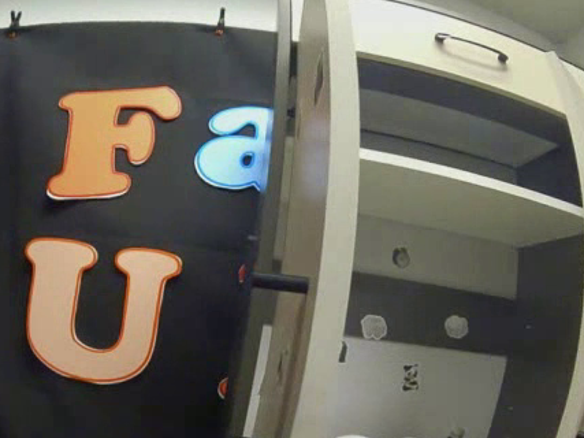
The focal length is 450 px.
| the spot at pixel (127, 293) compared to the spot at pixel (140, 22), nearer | The spot at pixel (127, 293) |
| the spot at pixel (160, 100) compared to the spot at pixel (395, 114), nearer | The spot at pixel (395, 114) |
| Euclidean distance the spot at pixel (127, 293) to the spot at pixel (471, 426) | 28.9 in |
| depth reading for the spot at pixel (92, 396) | 28.6 in |
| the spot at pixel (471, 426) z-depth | 27.7 in |
